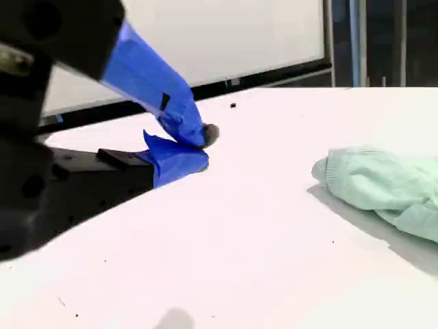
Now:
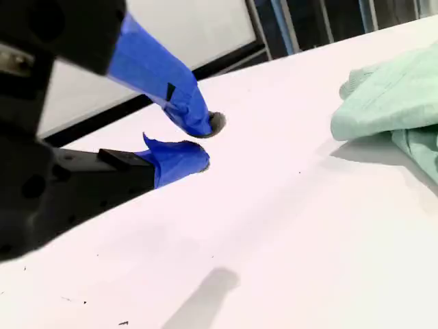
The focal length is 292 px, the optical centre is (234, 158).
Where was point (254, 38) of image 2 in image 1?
[322, 56]
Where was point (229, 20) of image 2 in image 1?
[304, 33]
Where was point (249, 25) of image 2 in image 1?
[320, 41]
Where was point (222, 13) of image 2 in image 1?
[299, 24]
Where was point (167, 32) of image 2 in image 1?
[239, 32]
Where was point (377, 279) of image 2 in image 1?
out of view
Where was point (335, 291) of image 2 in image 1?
out of view
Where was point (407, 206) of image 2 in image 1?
out of view
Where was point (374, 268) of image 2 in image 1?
out of view
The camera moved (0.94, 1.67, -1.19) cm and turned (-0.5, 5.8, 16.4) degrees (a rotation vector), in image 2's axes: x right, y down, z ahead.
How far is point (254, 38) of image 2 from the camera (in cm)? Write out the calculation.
Same point in image 1: (322, 56)
Lens distortion: too large to triangulate
Depth: about 118.5 cm
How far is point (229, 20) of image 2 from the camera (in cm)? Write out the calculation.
Same point in image 1: (304, 33)
Lens distortion: too large to triangulate
Depth: about 111.3 cm
